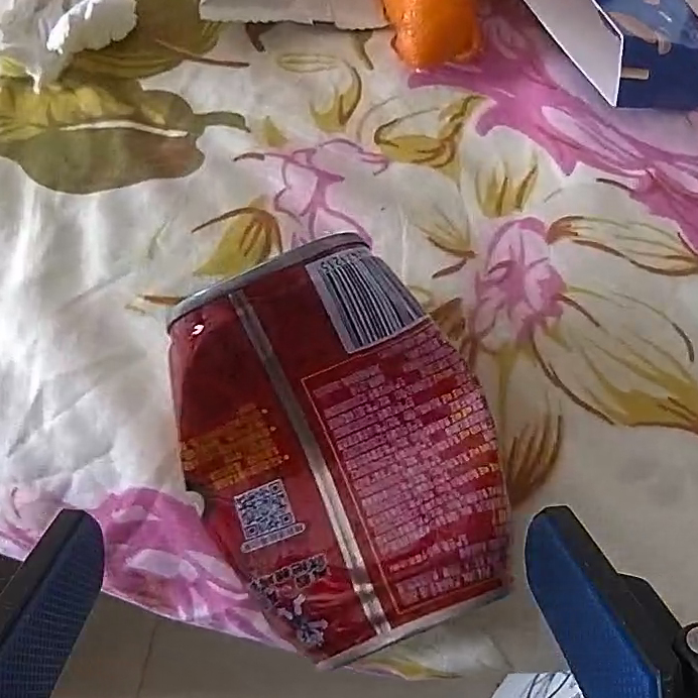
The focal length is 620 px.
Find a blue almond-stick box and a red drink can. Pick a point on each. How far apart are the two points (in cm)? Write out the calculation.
Blue almond-stick box: pixel (623, 25), depth ≈ 15.5 cm
Red drink can: pixel (338, 444), depth ≈ 12.6 cm
Gap across the image ≈ 14.9 cm
Depth gap = 15.5 - 12.6 = 2.9 cm
Total distance = sqrt(gap across the image^2 + depth gap^2) = sqrt(14.9^2 + 2.9^2) = 15.2 cm
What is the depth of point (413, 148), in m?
0.182
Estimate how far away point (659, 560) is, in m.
0.134
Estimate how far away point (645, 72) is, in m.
0.162
